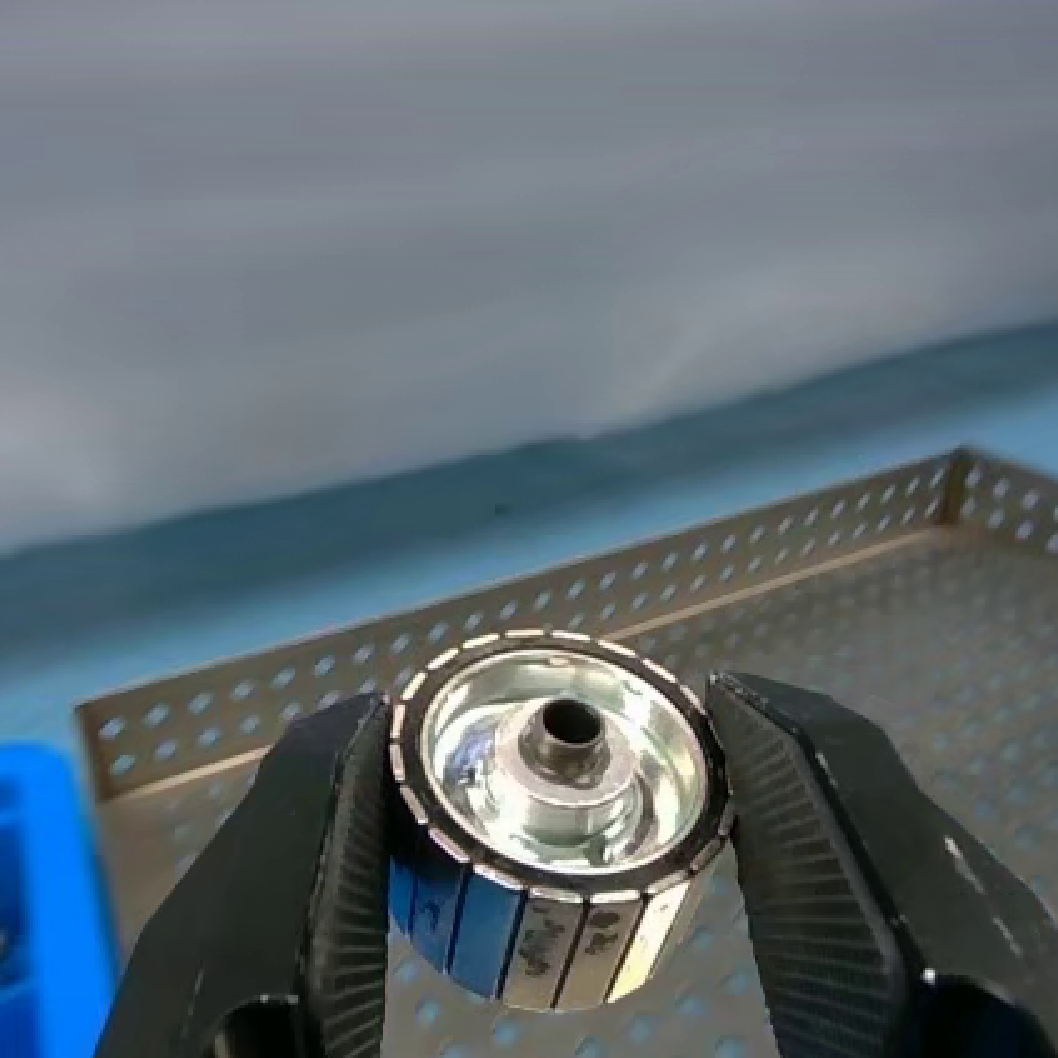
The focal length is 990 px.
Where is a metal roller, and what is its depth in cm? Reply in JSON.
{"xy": [564, 811], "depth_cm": 8.9}
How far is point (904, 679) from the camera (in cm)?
38.1
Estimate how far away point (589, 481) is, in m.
0.57
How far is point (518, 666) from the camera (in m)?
0.10
